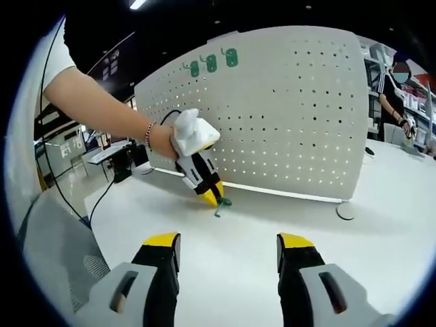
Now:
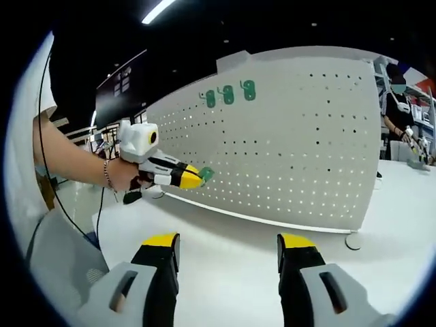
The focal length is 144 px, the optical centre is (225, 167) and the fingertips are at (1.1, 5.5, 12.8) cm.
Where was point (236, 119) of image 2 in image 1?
[219, 87]
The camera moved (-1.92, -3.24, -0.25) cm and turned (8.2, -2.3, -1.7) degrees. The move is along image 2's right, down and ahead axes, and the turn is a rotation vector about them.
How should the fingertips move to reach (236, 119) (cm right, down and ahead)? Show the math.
Same point in image 1: (219, 87)
Lens distortion: too large to triangulate
Estimated depth ≈ 30.5 cm
Right of the camera ≈ 2.2 cm
Down from the camera ≈ -10.6 cm
From the fingertips = (right, down, depth) − fingertips = (2.2, -10.6, 30.5) − (1.1, 5.5, 12.8) = (1.1, -16.1, 17.7) cm
If I closed now, would that point be between the fingertips? no
